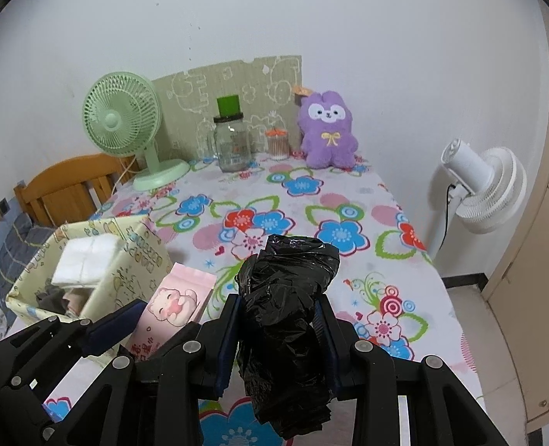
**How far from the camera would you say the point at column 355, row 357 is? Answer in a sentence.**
I'd say 6.8 cm.

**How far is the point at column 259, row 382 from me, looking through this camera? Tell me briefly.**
8.5 cm or so.

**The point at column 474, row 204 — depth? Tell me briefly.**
49.8 cm, roughly.

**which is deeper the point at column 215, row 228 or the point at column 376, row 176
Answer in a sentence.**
I think the point at column 376, row 176.

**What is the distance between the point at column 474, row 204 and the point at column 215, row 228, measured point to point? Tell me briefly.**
Around 67.1 cm.

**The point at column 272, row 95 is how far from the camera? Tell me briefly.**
Roughly 59.6 cm.

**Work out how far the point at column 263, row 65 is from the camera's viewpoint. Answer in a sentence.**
That's 54.5 cm.

